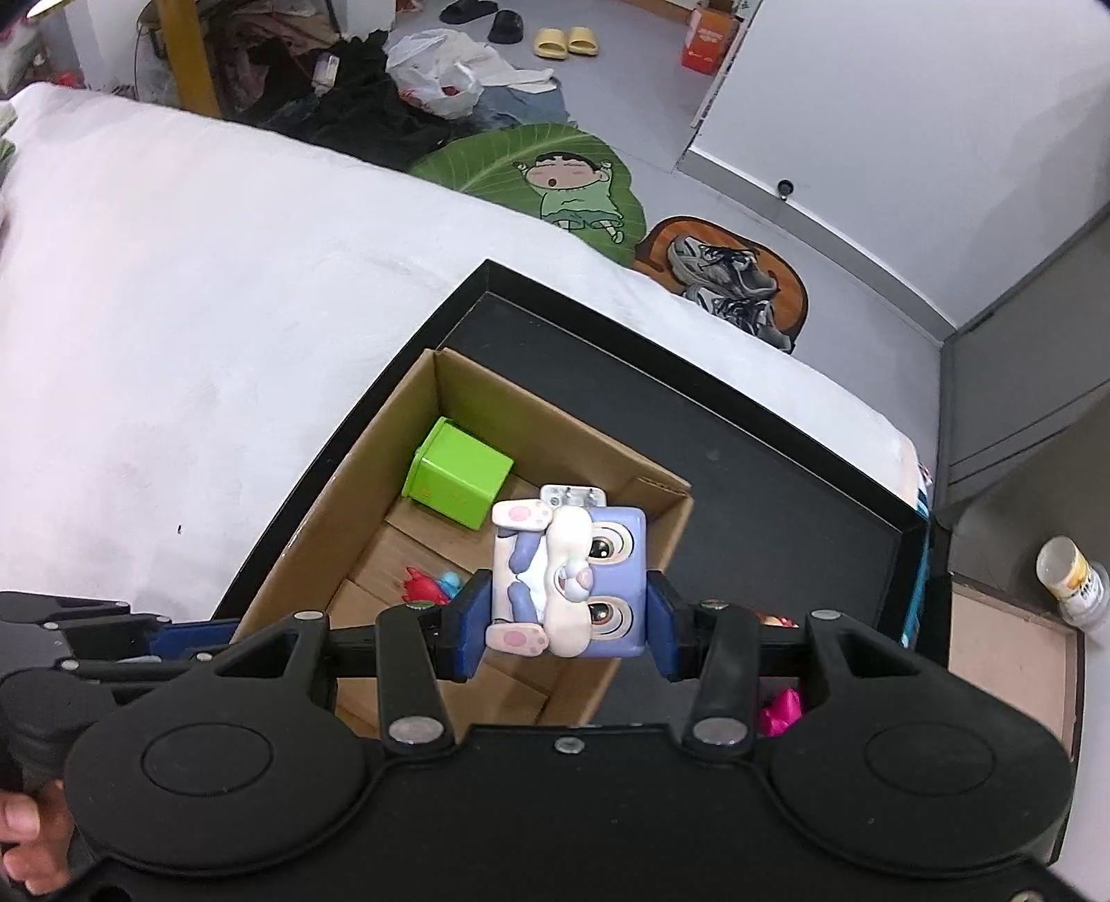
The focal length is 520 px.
### Which side of the green cube at (458, 476) needs a block so the pink toy at (781, 708) can't slide sideways into it, right or left, from the camera's view?
Right

### If the robot exchanged the positions of the pink toy at (781, 708) and the green cube at (458, 476), would the pink toy at (781, 708) appear on the left or right of the green cube at (458, 476)?
Left

### If the image centre were the origin and the x-axis pointed right, would the black tray at (764, 500)'s x value be negative or positive?
Positive

